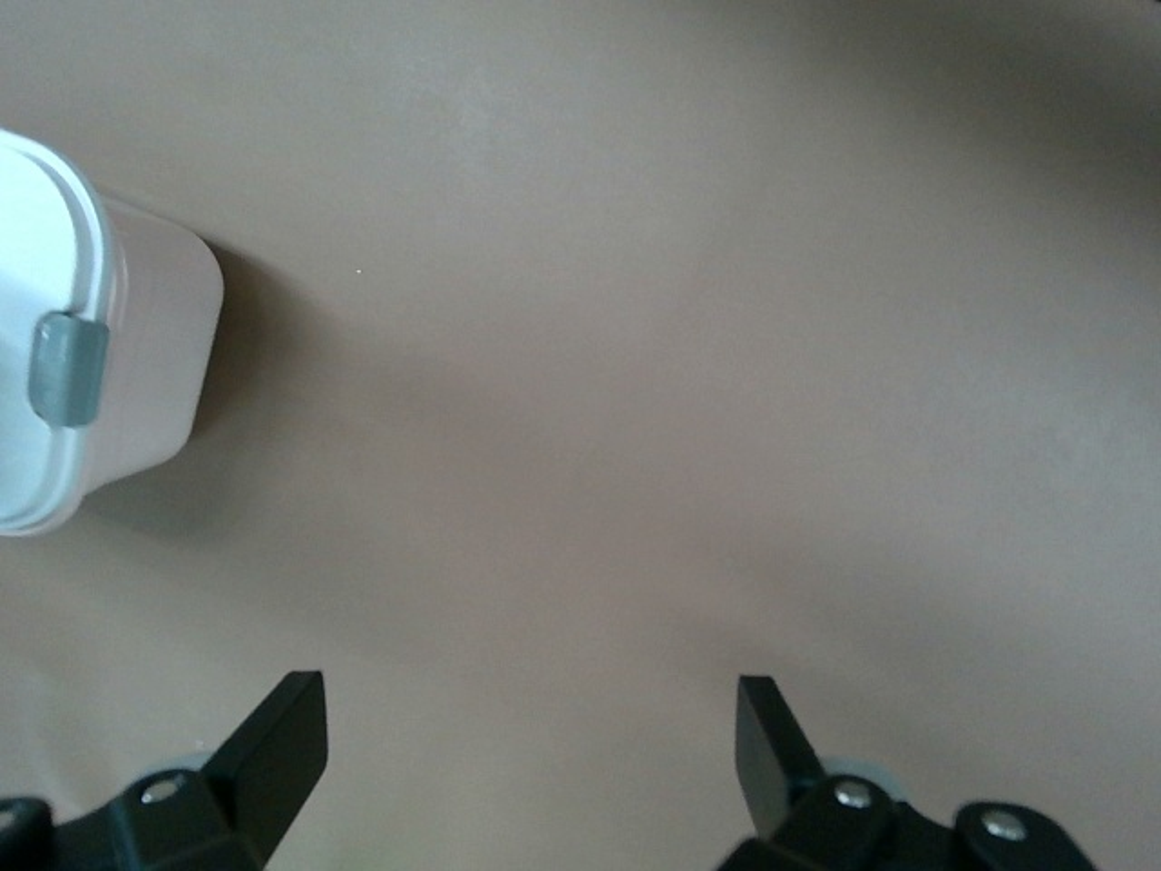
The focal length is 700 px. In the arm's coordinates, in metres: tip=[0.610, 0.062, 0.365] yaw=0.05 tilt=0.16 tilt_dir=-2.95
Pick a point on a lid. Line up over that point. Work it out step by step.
Lid: at (55, 231)
Where the gripper would land: (642, 450)
Error right in the image ~ -0.324 m
Error up in the image ~ 0.149 m
Image right, in the arm's axes = (cos(yaw), sin(yaw)) = (cos(0.05), sin(0.05)) = (0.999, 0.050)
Image up, in the arm's axes = (-sin(yaw), cos(yaw)) = (-0.050, 0.999)
Move = error right * image right + error up * image up = -0.324 * (0.999, 0.050) + 0.149 * (-0.050, 0.999) = (-0.331, 0.133) m
New position = tip + move = (0.610, 0.062) + (-0.331, 0.133) = (0.279, 0.195) m
Distance to move = sqrt((-0.331)**2 + 0.133**2) = 0.357 m
Lined up to begin with (within 0.02 m)? 0.357 >= 0.02, so no
